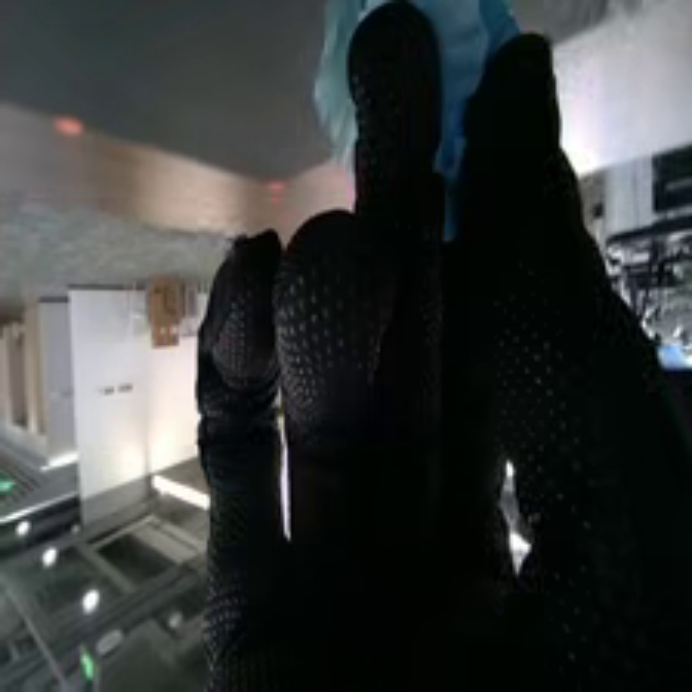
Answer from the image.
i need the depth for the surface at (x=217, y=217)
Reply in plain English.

From the look of it, the surface at (x=217, y=217) is 0.397 m from the camera.

